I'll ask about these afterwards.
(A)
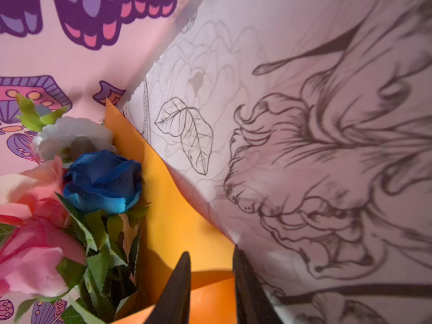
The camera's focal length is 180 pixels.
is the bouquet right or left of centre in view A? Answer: left
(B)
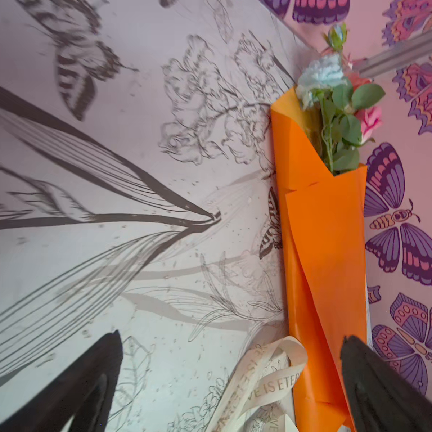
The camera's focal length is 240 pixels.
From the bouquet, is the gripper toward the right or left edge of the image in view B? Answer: left
